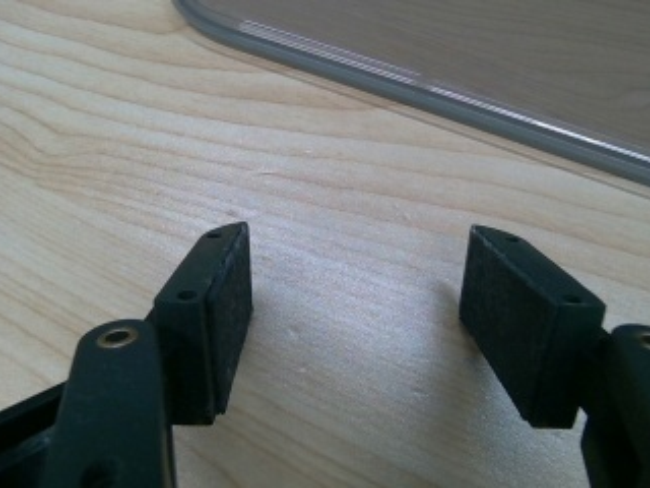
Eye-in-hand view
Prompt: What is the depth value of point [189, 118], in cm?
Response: I'd estimate 13.8 cm.

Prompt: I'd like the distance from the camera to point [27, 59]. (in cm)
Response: Point [27, 59] sits about 15.1 cm away.

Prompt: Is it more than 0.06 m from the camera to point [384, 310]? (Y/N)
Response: Y

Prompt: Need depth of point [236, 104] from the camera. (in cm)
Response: Somewhere near 14.1 cm.

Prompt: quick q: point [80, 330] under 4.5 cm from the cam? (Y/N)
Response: N

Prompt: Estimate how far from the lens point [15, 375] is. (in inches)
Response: Around 3.9 in.

